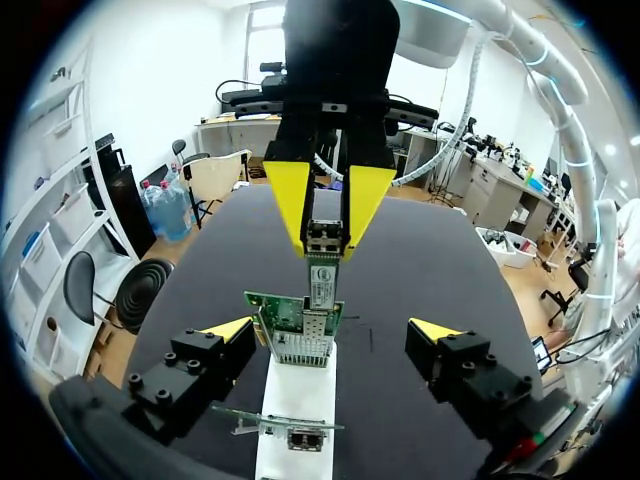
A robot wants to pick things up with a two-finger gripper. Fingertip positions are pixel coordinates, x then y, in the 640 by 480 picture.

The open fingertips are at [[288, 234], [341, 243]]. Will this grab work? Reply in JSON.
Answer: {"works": false, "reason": "finger_hits_object"}

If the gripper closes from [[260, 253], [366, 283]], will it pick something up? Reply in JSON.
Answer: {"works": true}

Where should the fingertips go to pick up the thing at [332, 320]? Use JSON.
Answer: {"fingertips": [[227, 270], [364, 254]]}

